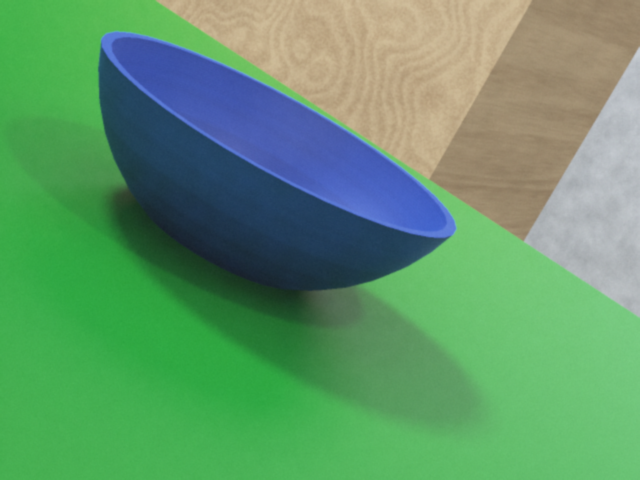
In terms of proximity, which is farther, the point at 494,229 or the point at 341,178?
the point at 494,229

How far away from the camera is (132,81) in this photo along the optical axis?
45.3 cm

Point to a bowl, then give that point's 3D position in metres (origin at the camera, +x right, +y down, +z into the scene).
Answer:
(246, 196), at (-0.018, -0.011, 0.444)

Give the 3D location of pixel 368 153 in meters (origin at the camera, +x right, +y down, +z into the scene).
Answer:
(0.015, -0.026, 0.537)

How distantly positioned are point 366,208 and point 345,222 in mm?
81

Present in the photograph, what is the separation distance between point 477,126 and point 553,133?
0.220 meters

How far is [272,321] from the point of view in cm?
45.7

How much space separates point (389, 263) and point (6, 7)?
8.92 inches

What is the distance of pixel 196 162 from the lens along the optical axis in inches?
17.49

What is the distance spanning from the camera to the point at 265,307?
1.525 feet

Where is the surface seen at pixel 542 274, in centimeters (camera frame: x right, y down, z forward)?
(8.6, 1.3, 68.8)

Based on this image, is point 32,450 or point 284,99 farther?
point 284,99

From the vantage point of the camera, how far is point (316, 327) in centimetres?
47.2

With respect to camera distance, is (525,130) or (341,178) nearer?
(341,178)

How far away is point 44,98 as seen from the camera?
54.4cm

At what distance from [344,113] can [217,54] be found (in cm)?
85.6

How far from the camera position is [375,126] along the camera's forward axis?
1600 mm

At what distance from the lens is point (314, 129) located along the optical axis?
0.542 metres
